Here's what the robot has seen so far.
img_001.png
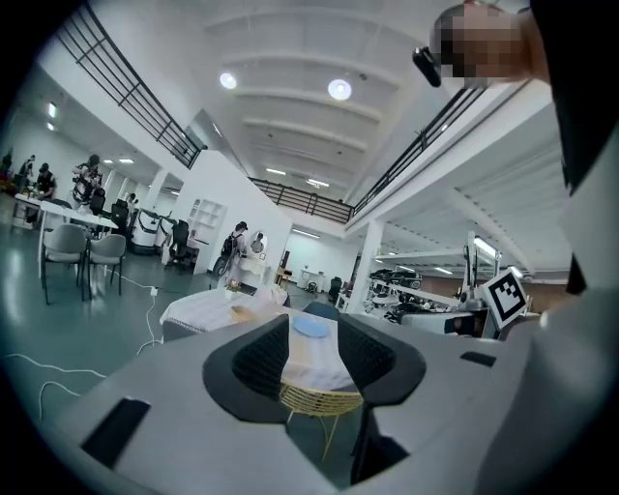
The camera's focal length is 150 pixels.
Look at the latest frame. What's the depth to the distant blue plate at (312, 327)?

Roughly 0.89 metres.

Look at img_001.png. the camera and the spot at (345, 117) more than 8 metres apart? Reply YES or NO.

NO

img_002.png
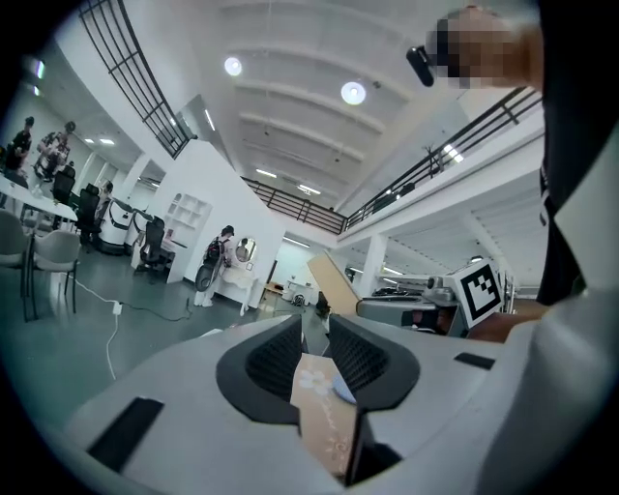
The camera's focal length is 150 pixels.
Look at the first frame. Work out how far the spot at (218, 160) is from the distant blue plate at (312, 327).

They're about 5.20 metres apart.

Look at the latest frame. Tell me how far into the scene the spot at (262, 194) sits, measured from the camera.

It's roughly 5.08 metres from the lens.

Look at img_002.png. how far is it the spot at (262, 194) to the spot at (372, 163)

About 4.06 metres.

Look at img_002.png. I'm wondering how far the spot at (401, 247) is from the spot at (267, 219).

~3.38 metres

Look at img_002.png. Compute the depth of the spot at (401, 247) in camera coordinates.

Roughly 3.38 metres.

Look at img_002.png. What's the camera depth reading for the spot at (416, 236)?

I'd say 2.77 metres.

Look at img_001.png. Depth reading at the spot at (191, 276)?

The camera is 2.73 metres from the spot at (191, 276).

